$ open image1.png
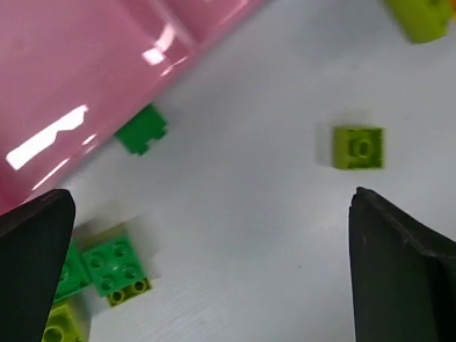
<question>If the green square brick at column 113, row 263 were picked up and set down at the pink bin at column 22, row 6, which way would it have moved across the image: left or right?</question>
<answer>left</answer>
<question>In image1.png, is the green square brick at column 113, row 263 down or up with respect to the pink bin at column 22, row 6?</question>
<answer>down</answer>
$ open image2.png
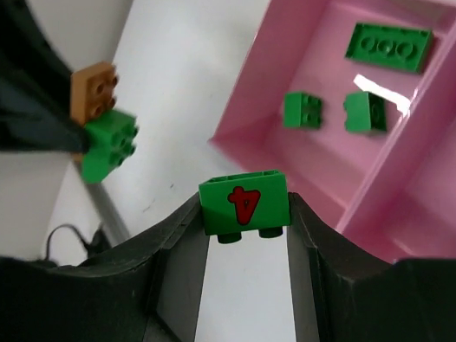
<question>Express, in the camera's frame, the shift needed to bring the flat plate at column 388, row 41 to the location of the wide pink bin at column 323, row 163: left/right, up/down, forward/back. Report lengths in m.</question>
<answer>0.045 left, then 0.098 down, then 0.044 forward</answer>
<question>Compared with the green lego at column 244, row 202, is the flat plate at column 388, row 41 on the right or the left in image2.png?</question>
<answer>right</answer>
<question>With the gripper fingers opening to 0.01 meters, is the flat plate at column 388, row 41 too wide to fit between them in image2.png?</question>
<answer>Yes</answer>
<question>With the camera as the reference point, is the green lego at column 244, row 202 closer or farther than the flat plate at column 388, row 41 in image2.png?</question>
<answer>closer</answer>
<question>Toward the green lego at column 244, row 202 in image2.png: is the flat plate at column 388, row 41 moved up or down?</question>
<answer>down</answer>
